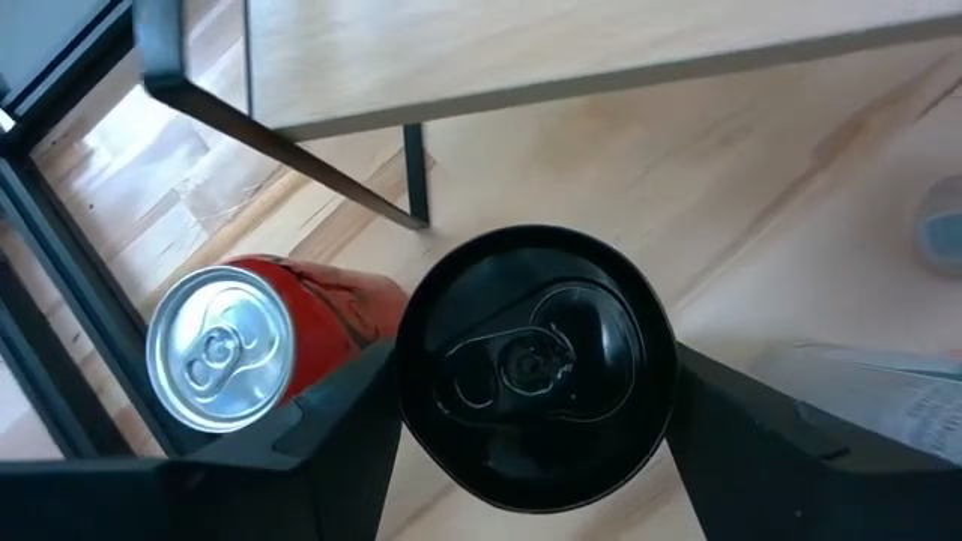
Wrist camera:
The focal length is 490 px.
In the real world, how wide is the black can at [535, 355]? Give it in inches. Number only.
2.1

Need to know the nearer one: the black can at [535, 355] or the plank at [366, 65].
black can

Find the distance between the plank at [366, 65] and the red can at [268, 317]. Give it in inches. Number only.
3.3

